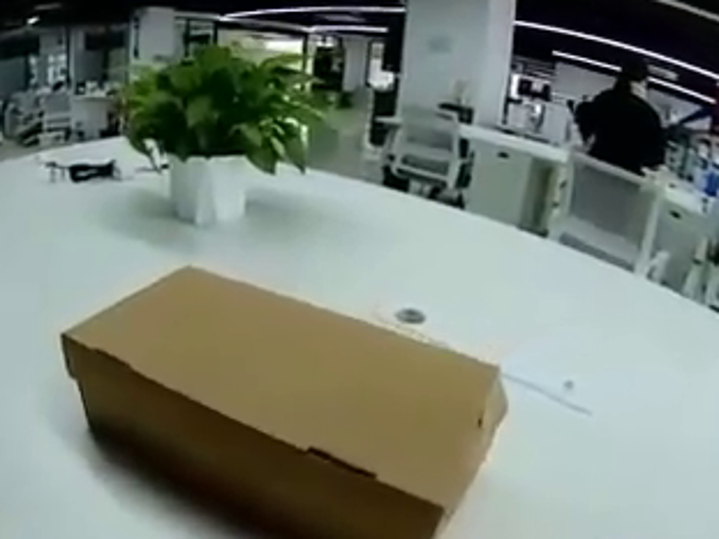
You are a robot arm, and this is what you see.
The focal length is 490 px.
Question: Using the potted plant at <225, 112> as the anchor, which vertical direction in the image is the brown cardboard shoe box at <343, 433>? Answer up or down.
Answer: down

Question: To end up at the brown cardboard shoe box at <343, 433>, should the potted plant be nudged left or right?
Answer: right

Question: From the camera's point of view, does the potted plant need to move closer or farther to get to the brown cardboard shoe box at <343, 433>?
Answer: closer

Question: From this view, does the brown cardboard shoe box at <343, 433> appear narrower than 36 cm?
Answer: Yes.

